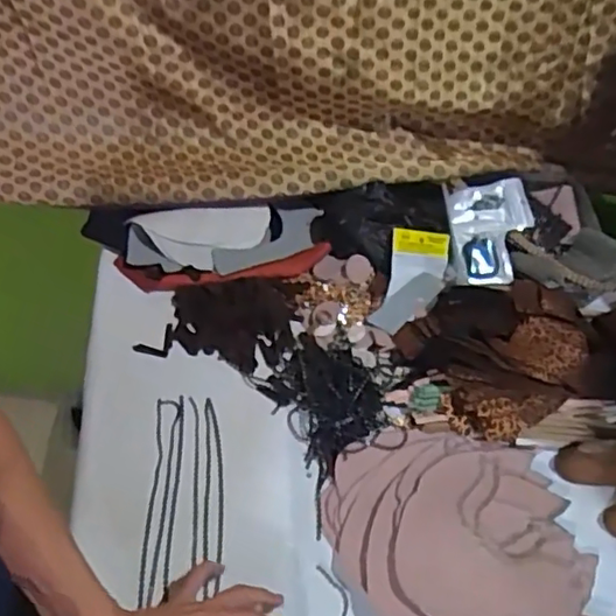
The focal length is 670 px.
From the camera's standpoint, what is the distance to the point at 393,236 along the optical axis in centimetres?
83.1

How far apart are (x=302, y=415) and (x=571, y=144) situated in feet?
1.895

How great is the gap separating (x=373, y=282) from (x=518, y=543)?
1.111 ft

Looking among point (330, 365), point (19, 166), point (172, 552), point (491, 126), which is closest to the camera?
point (172, 552)

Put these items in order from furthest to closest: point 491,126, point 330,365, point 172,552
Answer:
point 491,126 → point 330,365 → point 172,552

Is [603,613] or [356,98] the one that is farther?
[356,98]

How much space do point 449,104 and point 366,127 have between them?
12.5 centimetres

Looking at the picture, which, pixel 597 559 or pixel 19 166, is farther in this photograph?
pixel 19 166

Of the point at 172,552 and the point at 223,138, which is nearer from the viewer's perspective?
the point at 172,552

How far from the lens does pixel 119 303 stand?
0.816 meters

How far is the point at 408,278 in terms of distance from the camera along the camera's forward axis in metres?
0.841

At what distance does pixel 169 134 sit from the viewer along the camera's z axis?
0.924 metres

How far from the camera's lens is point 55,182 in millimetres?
848

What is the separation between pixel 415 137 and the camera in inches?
38.36

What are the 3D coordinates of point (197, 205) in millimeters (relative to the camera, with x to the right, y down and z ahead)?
(-144, -133, 866)

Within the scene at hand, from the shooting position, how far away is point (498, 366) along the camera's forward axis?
0.747 metres

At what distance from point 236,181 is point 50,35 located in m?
0.285

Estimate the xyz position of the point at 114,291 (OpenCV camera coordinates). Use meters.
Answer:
(-0.242, -0.021, 0.829)

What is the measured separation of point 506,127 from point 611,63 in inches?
5.83

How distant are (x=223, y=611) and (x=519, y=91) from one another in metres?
0.723

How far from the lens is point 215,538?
0.681 meters

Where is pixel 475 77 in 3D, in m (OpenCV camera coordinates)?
(0.214, -0.296, 0.878)

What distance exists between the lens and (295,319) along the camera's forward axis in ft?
2.748
